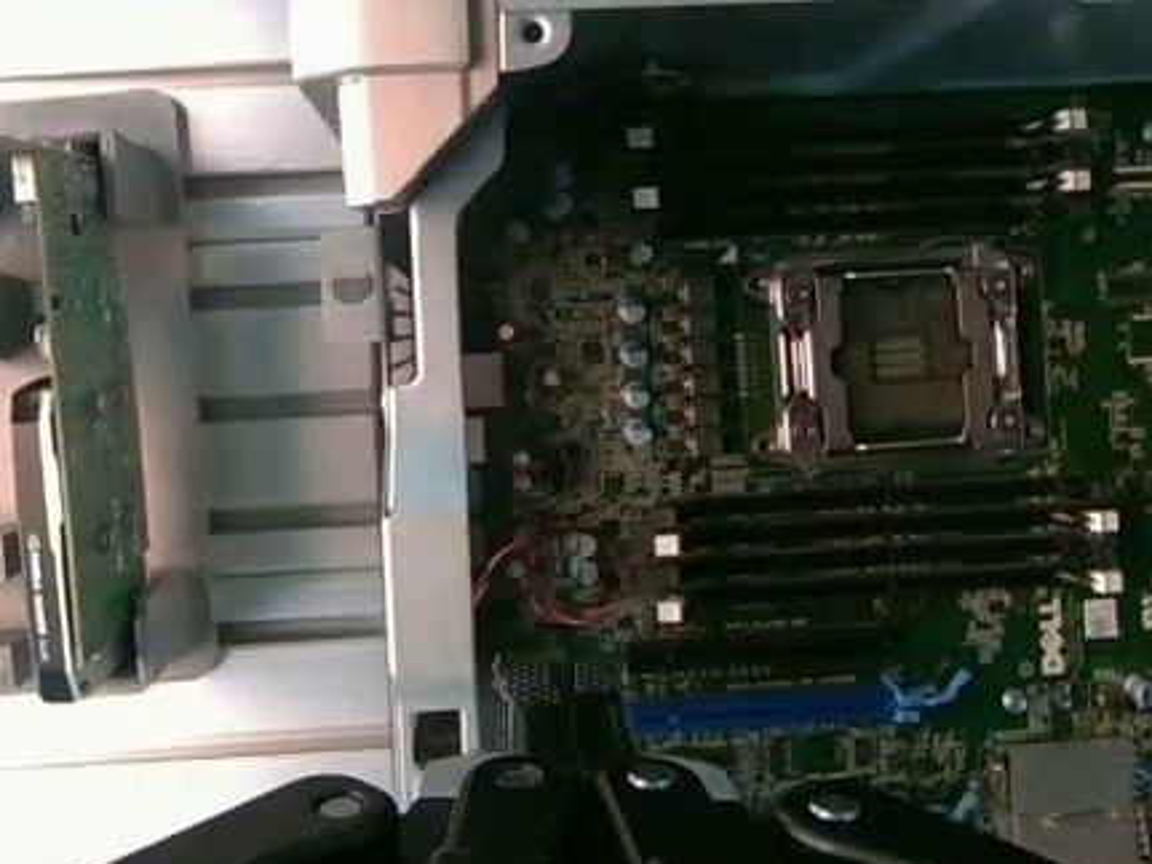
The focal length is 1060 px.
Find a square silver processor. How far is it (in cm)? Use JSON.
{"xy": [896, 343], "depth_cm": 36.3}
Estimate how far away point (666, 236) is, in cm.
36.3
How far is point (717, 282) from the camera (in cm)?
36.5
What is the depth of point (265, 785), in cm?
36.9
